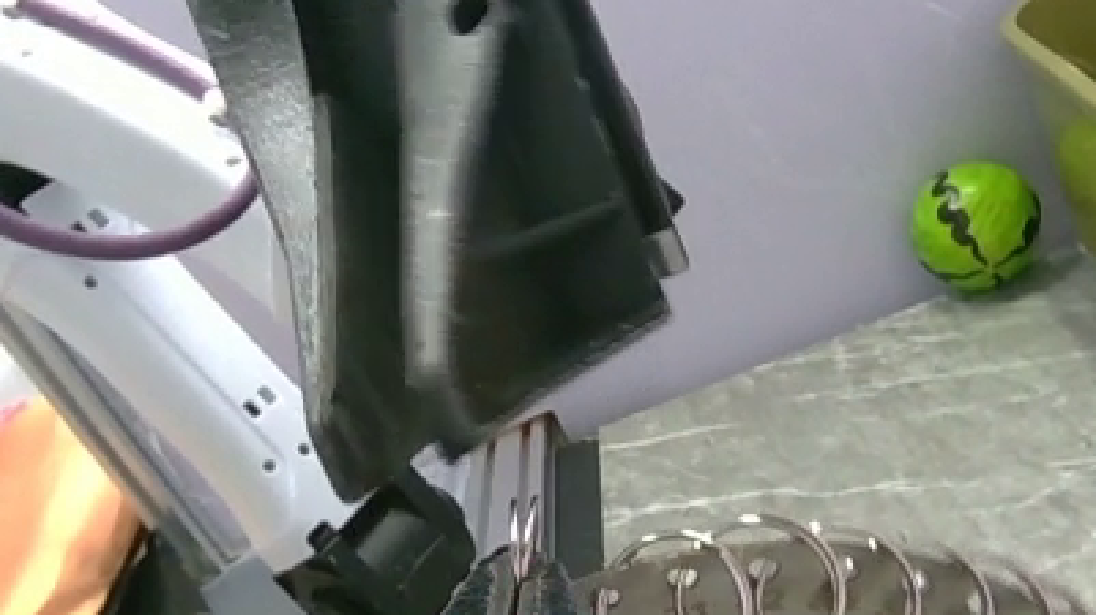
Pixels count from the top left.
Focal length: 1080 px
Q1. Is the green ball broader than 200 mm?
A1. No

Q2. Which way does the green ball need to move, left or right, to be horizontally centred in the photo?
A2. left

